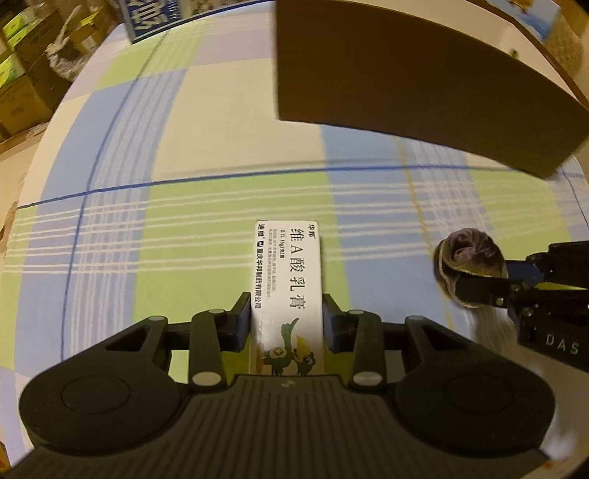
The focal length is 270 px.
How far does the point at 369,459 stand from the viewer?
3.6cm

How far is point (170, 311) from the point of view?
0.540ft

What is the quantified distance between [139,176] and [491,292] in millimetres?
277

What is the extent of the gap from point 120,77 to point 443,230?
410 millimetres

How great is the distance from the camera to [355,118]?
0.218 metres

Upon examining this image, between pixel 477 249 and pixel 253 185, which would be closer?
pixel 477 249

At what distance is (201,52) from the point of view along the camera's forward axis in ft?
0.941

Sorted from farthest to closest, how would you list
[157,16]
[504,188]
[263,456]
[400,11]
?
[157,16] > [504,188] > [400,11] > [263,456]

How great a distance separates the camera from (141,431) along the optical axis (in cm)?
4.0

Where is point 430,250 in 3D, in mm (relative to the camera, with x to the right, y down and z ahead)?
(107, 12, 185)

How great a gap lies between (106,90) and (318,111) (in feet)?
0.911

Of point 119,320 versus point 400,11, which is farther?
point 119,320

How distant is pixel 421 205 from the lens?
0.658 ft

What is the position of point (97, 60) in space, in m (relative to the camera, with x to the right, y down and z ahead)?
(-0.312, -0.284, 0.300)

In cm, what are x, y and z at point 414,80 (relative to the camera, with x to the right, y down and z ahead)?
(9.5, -11.5, 16.7)

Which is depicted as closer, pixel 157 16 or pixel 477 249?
pixel 477 249

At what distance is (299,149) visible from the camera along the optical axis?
8.63 inches

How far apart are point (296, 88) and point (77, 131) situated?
254mm

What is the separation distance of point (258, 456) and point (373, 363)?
0.043m

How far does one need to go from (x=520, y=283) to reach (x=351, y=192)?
0.452 ft

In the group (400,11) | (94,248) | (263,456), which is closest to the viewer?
(263,456)

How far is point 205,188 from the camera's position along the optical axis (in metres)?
0.204

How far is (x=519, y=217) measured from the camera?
0.650 ft
